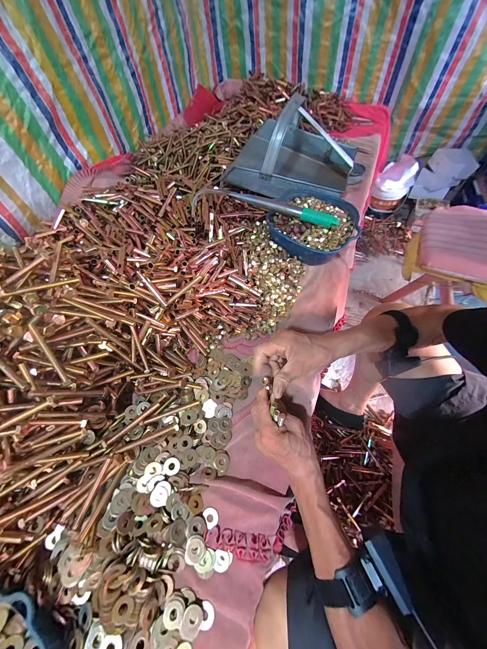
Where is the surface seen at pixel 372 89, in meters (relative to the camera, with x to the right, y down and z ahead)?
(0.680, -1.235, 1.190)

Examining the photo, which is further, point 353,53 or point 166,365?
point 353,53

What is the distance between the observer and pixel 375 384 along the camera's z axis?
616 millimetres

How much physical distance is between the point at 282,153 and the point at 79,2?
738 millimetres

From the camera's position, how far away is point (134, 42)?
0.854m

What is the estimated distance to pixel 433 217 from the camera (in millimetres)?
932

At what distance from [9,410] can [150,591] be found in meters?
0.309

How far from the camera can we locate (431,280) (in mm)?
863

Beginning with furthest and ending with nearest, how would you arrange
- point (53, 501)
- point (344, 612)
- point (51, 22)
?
point (51, 22)
point (53, 501)
point (344, 612)

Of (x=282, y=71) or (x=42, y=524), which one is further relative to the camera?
(x=282, y=71)

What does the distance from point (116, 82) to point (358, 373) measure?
1.328 m

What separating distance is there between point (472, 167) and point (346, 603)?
5.960 feet

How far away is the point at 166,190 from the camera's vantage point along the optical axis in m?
0.611

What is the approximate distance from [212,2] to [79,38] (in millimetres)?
722

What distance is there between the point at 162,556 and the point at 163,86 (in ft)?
5.268

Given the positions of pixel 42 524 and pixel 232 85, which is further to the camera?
pixel 232 85

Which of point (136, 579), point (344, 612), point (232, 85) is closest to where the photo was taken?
point (344, 612)

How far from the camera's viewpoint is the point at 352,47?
41.26 inches

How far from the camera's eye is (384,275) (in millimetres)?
1171

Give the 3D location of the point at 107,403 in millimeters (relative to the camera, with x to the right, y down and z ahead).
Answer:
(-254, 148, 422)

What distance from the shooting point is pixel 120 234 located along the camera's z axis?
0.594 meters

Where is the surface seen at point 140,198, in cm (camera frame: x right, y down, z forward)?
(-27.7, -34.0, 61.1)

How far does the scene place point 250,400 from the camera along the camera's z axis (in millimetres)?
435
